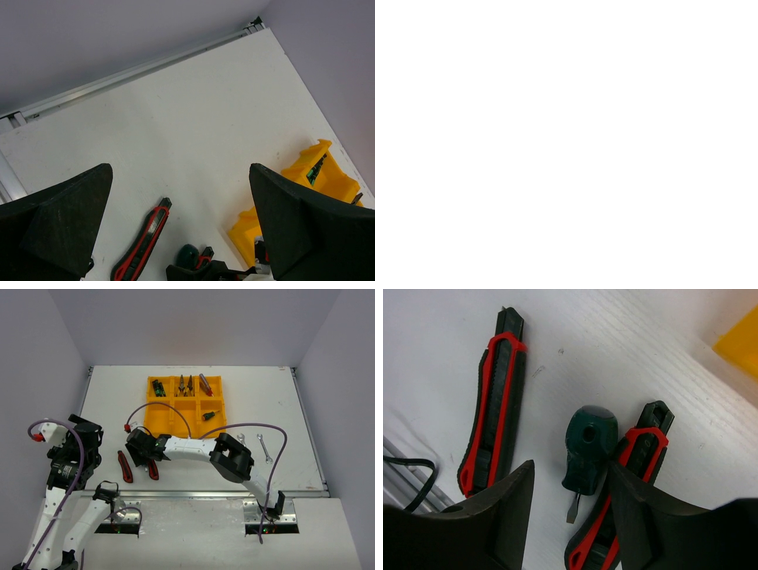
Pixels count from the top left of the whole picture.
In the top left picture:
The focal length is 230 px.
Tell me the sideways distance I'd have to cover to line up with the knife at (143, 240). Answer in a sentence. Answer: I'd say 6.6 cm left.
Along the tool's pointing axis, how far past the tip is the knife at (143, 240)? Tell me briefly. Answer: 2.8 cm ahead.
